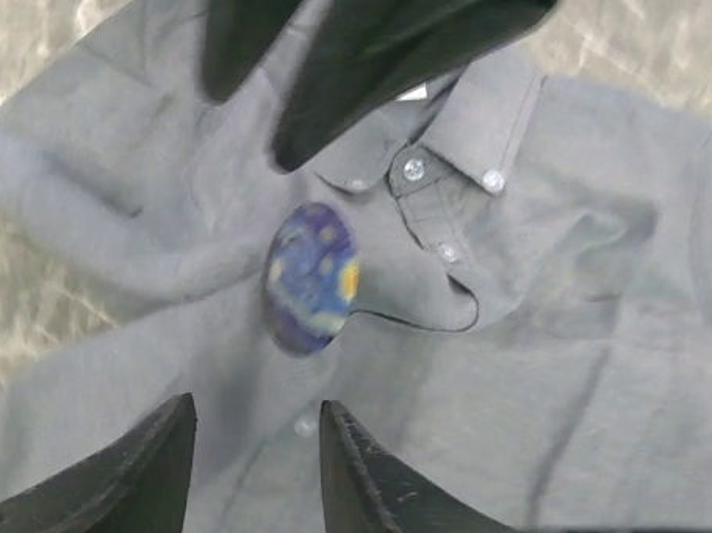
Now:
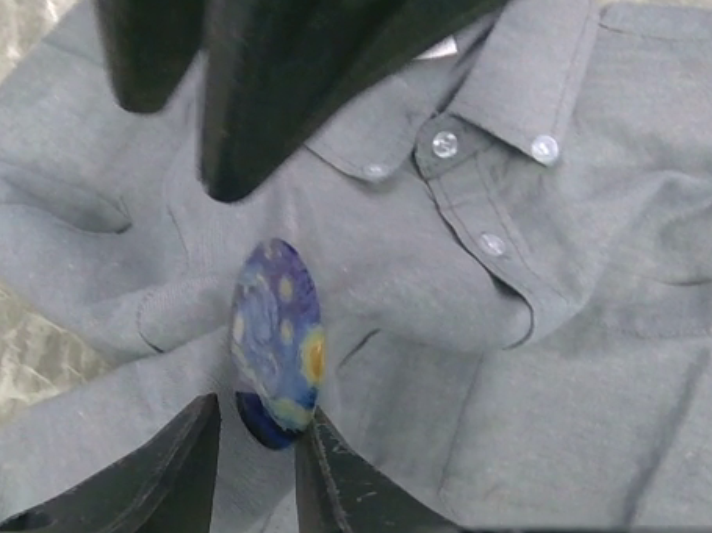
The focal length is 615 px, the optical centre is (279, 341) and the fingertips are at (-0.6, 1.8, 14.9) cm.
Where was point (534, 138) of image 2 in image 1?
[485, 171]
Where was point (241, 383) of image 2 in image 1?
[276, 312]
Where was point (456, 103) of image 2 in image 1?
[425, 138]
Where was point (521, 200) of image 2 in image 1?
[472, 221]
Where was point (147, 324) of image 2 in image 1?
[183, 276]
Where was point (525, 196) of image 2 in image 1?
[475, 217]
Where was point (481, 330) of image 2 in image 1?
[436, 316]
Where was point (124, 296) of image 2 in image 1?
[158, 255]
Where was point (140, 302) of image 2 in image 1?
[175, 259]
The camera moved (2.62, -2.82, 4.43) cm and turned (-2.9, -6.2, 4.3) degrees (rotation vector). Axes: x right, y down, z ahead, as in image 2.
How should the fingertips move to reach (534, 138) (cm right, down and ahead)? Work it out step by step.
In image 1: (485, 171)
Lens distortion: small
Corrected for the turn = (485, 171) rotated by (2.9, 6.2, -4.3) degrees = (551, 110)
Parallax in y = 110 − 138 = -28 px
Pixels from centre = 110 − 341 = -231 px
Depth = (focal length × move down − pixels from centre × move ahead) ÷ parallax = (615 × (-2.82) − (-231) × 4.43) ÷ (-28) = (-1734.3 − (-1023.33)) ÷ (-28) = -710.97 ÷ (-28) = 25.4 cm
Right of the camera = (x − centre x) × depth ÷ focal length = (534 − 279) × 25.4 ÷ 615 = 10.5 cm
Down from the camera = (y − centre y) × depth ÷ focal length = (138 − 341) × 25.4 ÷ 615 = -8.4 cm
Offset = (right, down, depth) − fingertips = (10.5, -8.4, 25.4) − (-0.6, 1.8, 14.9) = (11.1, -10.2, 10.5) cm
If I closed now, would that point be between the fingertips? no
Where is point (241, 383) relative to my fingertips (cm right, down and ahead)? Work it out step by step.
In image 1: (276, 312)
Lens distortion: small
Corrected for the turn = (276, 312) rotated by (2.9, 6.2, -4.3) degrees = (339, 278)
Parallax in y = 278 − 383 = -105 px
Pixels from centre = 278 − 341 = -63 px
Depth = (focal length × move down − pixels from centre × move ahead) ÷ parallax = (615 × (-2.82) − (-63) × 4.43) ÷ (-105) = (-1734.3 − (-279.09)) ÷ (-105) = -1455.21 ÷ (-105) = 13.9 cm
Right of the camera = (x − centre x) × depth ÷ focal length = (241 − 279) × 13.9 ÷ 615 = -0.9 cm
Down from the camera = (y − centre y) × depth ÷ focal length = (383 − 341) × 13.9 ÷ 615 = 0.9 cm
Offset = (right, down, depth) − fingertips = (-0.9, 0.9, 13.9) − (-0.6, 1.8, 14.9) = (-0.3, -0.9, -1.0) cm
If I closed now, would that point be between the fingertips? maybe
